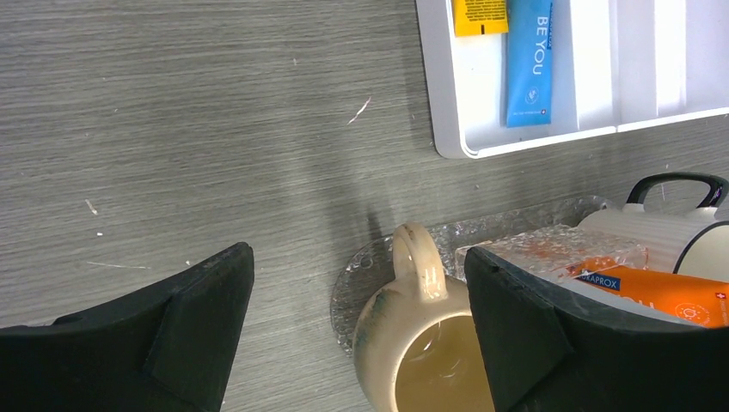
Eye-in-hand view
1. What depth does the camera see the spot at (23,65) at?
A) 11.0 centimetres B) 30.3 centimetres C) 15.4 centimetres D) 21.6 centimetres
D)
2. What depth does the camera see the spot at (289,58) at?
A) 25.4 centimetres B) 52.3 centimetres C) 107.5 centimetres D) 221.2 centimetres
A)
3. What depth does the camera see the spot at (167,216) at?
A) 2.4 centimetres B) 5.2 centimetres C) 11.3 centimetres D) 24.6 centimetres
D)
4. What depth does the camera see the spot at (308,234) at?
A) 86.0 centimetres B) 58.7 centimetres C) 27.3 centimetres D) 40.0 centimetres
C)
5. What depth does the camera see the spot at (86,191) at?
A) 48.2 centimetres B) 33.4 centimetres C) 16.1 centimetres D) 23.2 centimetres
D)
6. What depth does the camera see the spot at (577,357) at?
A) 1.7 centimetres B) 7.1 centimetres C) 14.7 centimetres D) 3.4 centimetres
B)
